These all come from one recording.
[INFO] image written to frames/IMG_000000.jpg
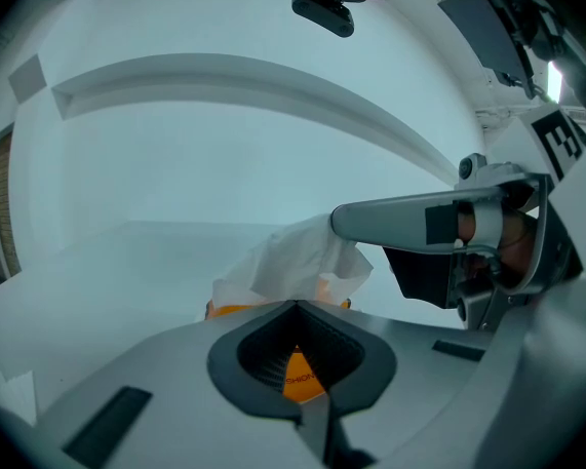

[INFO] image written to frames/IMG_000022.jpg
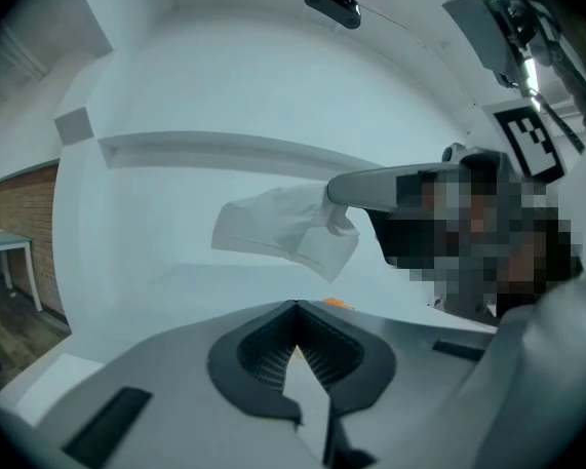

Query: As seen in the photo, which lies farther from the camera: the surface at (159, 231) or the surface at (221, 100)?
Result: The farther one is the surface at (159, 231).
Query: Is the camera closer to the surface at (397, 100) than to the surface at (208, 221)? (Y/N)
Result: N
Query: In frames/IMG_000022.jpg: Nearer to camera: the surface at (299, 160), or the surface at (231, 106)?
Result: The surface at (231, 106) is closer.
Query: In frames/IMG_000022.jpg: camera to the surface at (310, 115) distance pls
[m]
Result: That's 0.797 m.
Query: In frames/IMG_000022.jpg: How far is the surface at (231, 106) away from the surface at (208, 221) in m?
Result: Estimated: 0.674 m.
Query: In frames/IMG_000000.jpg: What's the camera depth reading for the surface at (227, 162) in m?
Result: 0.628 m.
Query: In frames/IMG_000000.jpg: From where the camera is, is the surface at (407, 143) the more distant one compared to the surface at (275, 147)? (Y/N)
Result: Y
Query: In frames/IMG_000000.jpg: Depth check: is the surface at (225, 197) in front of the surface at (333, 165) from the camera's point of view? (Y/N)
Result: Y
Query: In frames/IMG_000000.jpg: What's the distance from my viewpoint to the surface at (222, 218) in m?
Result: That's 0.687 m.
